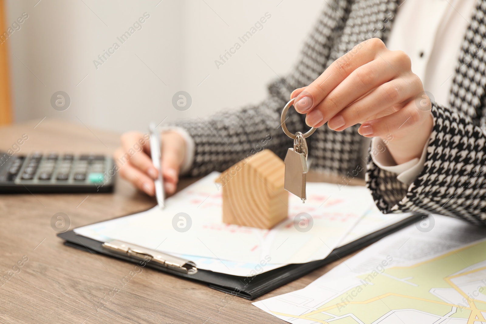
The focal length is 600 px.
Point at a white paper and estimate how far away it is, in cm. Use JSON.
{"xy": [240, 238], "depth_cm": 58.5}
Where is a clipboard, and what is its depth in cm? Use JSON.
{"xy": [229, 280], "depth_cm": 51.1}
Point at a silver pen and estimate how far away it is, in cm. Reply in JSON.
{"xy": [157, 165], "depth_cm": 76.3}
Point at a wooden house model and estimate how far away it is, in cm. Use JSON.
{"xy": [254, 192], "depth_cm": 60.7}
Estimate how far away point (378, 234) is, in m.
0.61
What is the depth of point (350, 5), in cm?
99.3
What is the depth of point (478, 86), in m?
0.76
